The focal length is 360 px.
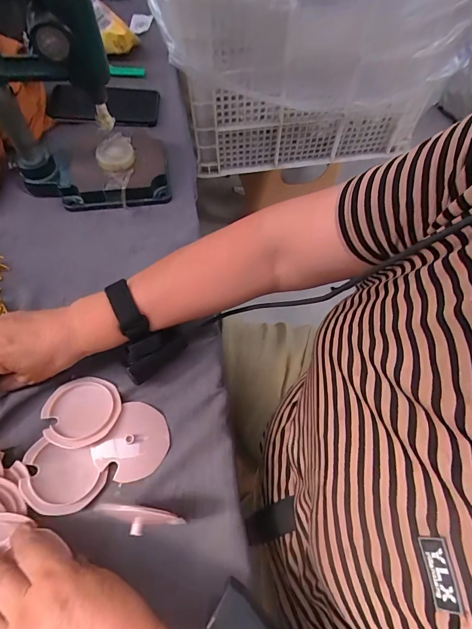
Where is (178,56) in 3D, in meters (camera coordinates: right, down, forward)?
(-0.090, -0.401, 0.558)

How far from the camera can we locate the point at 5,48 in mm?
512

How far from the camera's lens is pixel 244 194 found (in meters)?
1.20

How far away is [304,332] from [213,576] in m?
0.32

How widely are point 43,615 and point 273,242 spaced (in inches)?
13.05

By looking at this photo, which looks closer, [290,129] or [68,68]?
[68,68]

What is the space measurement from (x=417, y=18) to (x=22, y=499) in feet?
2.89

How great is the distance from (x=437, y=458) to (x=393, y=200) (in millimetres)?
185

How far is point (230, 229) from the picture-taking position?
1.169 ft

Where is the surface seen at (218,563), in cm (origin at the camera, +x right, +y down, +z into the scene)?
(-1.6, 23.0, 33.1)

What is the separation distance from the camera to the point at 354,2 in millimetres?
613

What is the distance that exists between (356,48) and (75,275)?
0.68 metres

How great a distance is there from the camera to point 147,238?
1.520 feet

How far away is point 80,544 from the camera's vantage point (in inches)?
12.79

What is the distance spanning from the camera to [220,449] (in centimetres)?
37.1

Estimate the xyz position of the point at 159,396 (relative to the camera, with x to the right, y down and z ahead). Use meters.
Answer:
(-0.083, 0.089, 0.389)

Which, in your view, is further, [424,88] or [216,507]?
[424,88]

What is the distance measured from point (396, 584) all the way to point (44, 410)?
1.078 feet

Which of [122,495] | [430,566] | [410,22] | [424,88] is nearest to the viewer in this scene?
[430,566]

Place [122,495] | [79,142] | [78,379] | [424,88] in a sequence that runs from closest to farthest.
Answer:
[122,495] → [78,379] → [79,142] → [424,88]

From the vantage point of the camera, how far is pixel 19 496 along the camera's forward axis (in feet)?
1.05

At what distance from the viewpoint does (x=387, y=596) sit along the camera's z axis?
8.62 inches

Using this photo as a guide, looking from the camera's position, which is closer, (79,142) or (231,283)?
(231,283)
